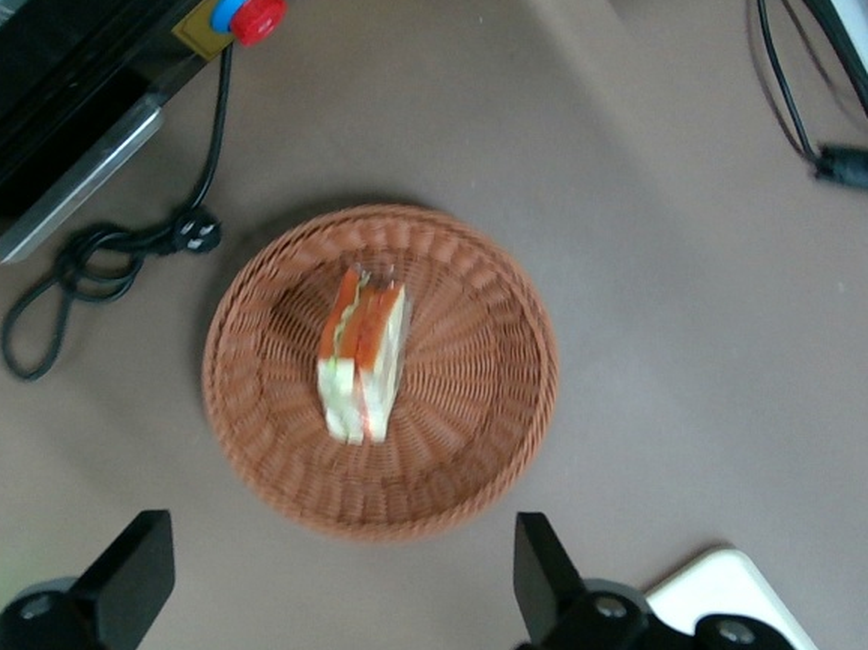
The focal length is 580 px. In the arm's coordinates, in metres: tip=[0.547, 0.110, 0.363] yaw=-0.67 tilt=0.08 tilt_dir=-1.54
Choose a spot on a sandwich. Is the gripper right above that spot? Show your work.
Sandwich: pixel (362, 356)
Going straight down, the gripper lands at: (353, 321)
Error right in the picture ~ 0.006 m
Error up in the picture ~ -0.017 m
Picture right, in the arm's axes = (cos(yaw), sin(yaw)) = (cos(-0.67), sin(-0.67)) = (0.784, -0.621)
Picture up, in the arm's axes = (-sin(yaw), cos(yaw)) = (0.621, 0.784)
Move = error right * picture right + error up * picture up = 0.006 * (0.784, -0.621) + (-0.017) * (0.621, 0.784) = (-0.006, -0.017) m
New position = tip + move = (0.547, 0.110) + (-0.006, -0.017) = (0.541, 0.093) m
Length of the move = sqrt((-0.006)**2 + (-0.017)**2) = 0.018 m
Lined up (within 0.02 m)? 0.018 < 0.02, so yes
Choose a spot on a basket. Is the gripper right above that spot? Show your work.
Basket: pixel (463, 461)
Going straight down, the gripper lands at: (353, 321)
Error right in the picture ~ 0.096 m
Error up in the picture ~ -0.150 m
Picture right, in the arm's axes = (cos(yaw), sin(yaw)) = (cos(-0.67), sin(-0.67)) = (0.784, -0.621)
Picture up, in the arm's axes = (-sin(yaw), cos(yaw)) = (0.621, 0.784)
Move = error right * picture right + error up * picture up = 0.096 * (0.784, -0.621) + (-0.150) * (0.621, 0.784) = (-0.018, -0.177) m
New position = tip + move = (0.547, 0.110) + (-0.018, -0.177) = (0.529, -0.067) m
Length of the move = sqrt((-0.018)**2 + (-0.177)**2) = 0.178 m
Lined up (within 0.02 m)? 0.178 >= 0.02, so no
